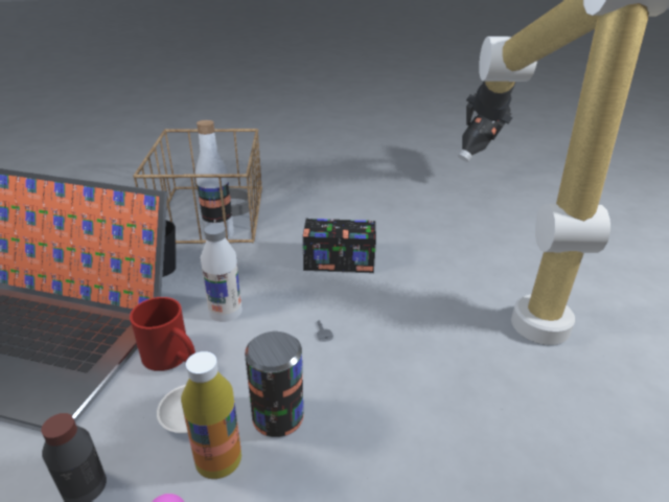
**Question:** how far away is the box at 339,245 from the camera in this shot
Use inches. Digits only.
**Answer:** 34.9

**Question:** how far away is the spot at pixel 307,205 from the camera in this shot
Use inches. Digits only.
**Answer:** 44.7

**Question:** how far away is the bottle at 212,184 from the camera in this shot
Use inches. Digits only.
**Answer:** 36.9

**Question:** how far away is the mug at 162,339 from the camera in this shot
Use inches. Digits only.
**Answer:** 26.7

**Question:** how far away is the spot at pixel 552,92 from the camera in this shot
Use inches. Digits only.
**Answer:** 77.4

**Question:** how far away is the spot at pixel 577,70 from the camera in this shot
Use inches. Digits only.
**Answer:** 89.9

